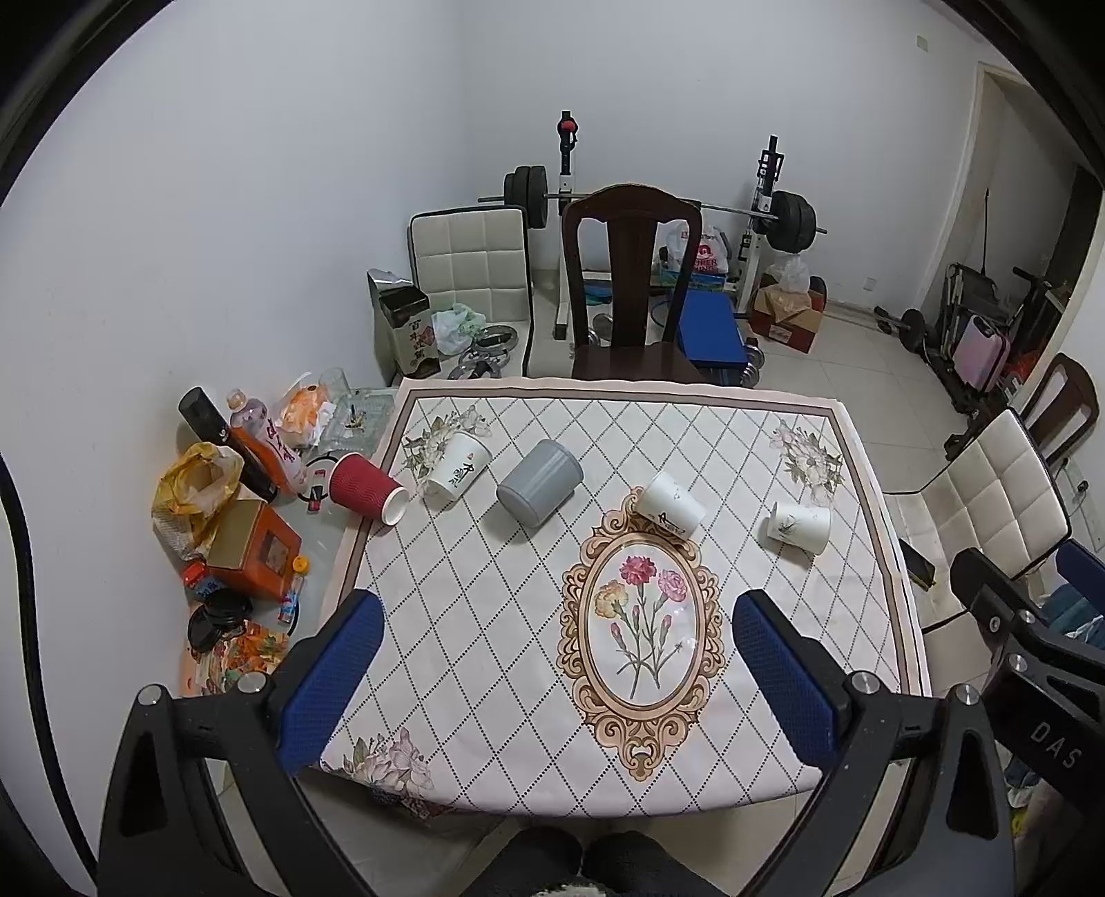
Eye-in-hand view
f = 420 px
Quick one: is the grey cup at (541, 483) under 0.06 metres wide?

no

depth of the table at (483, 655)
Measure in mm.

497 millimetres

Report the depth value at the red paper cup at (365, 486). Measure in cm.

57.8 centimetres

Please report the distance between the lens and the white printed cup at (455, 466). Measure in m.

0.612 metres

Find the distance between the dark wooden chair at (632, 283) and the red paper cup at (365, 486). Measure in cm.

103.4 centimetres

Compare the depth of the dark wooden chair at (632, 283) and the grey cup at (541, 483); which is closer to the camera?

the grey cup

